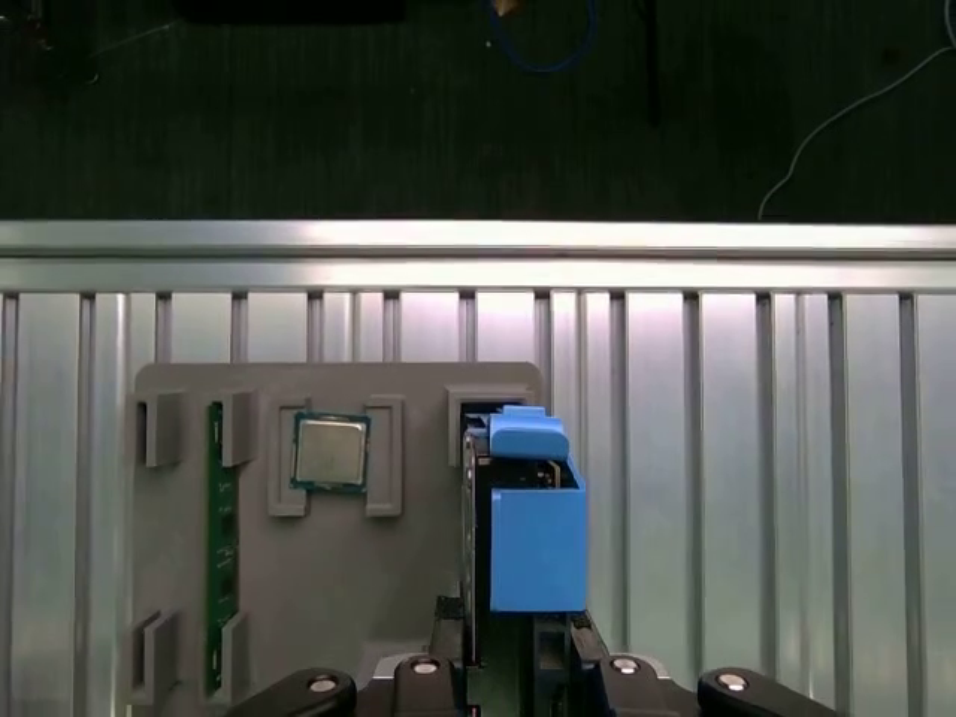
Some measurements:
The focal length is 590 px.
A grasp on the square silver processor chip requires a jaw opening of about 3.3 cm.
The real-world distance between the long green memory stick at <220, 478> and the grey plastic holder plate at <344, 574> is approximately 7.7 cm.
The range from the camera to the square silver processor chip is 28.6 cm.
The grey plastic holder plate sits 29.7 cm from the camera.
